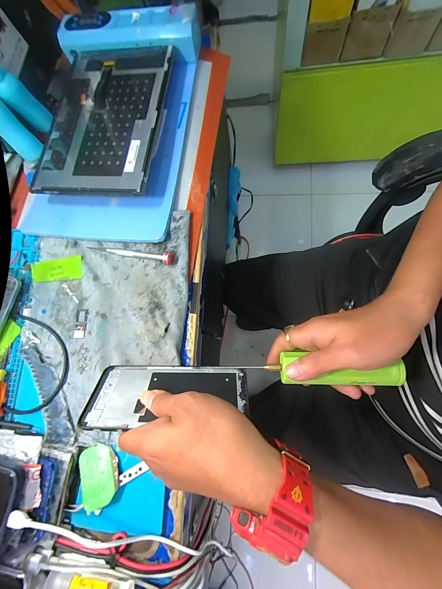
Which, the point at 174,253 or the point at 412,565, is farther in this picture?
the point at 174,253

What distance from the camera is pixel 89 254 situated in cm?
33.1

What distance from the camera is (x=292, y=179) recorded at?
1.23 metres

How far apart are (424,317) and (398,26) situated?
37.50 inches

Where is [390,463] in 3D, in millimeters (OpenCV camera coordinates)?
(271, 271, 393)

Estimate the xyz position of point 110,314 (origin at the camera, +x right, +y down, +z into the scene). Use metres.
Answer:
(-0.140, 0.025, 0.309)

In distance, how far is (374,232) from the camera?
54.0 cm

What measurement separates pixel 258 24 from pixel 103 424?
2.25m

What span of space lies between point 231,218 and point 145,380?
17.03 inches

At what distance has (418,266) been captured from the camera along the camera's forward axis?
24.6 cm

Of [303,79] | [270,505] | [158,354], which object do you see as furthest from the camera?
[303,79]

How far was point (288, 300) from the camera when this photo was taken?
0.53 m

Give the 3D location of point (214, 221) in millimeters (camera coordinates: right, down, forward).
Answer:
(-16, -182, 613)

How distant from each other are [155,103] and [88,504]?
0.49 m

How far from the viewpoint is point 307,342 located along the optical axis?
0.836 feet

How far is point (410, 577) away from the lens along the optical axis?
0.559ft

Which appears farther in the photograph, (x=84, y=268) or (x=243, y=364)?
(x=243, y=364)

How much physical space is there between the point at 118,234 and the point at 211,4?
6.661 feet

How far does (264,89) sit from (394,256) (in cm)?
168.0

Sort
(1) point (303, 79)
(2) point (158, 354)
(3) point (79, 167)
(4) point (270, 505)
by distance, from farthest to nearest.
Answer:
(1) point (303, 79), (3) point (79, 167), (2) point (158, 354), (4) point (270, 505)

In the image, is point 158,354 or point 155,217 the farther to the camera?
point 155,217

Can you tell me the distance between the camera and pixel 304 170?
47.90 inches

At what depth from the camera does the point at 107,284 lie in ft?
1.05
